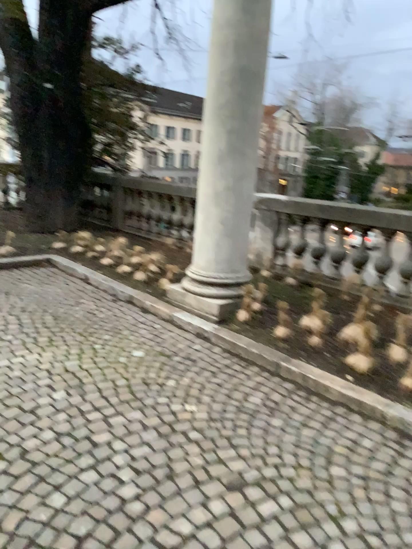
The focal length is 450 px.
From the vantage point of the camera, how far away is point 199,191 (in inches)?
163

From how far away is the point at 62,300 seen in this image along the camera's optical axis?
438 centimetres

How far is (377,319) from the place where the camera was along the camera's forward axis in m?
4.22

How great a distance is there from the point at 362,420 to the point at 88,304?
2.68 metres

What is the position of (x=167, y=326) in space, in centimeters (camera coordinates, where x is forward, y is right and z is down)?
(412, -34, 52)

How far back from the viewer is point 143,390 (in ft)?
9.61

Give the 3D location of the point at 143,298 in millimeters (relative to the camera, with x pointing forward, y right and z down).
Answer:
(4355, -590, 285)

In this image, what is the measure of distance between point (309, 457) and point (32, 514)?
139 cm

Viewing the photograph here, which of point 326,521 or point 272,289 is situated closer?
point 326,521

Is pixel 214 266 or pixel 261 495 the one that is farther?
pixel 214 266

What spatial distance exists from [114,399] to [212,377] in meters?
0.74

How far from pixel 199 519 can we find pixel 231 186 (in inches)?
107

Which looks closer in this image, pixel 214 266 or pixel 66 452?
pixel 66 452

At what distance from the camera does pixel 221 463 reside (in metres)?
2.30

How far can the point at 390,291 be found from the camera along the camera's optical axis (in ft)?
14.8

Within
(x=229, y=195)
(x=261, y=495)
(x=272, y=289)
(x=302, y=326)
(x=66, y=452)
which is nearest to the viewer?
(x=261, y=495)

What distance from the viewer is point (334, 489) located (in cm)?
219

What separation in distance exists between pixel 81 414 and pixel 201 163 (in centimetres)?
239

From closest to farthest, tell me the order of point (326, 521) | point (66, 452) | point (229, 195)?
point (326, 521)
point (66, 452)
point (229, 195)

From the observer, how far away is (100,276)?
4859 millimetres

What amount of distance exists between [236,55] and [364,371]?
272 cm

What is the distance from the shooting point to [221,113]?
3.87 meters

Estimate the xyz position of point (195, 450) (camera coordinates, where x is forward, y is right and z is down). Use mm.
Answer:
(2377, -52, 954)
